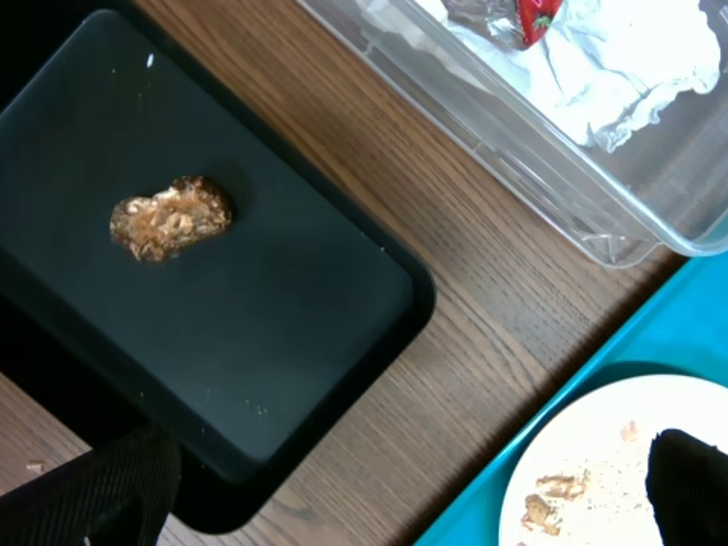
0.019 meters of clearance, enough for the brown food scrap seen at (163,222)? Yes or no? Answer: No.
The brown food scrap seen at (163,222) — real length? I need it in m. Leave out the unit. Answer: 0.066
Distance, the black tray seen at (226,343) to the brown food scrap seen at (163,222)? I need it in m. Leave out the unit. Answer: 0.079
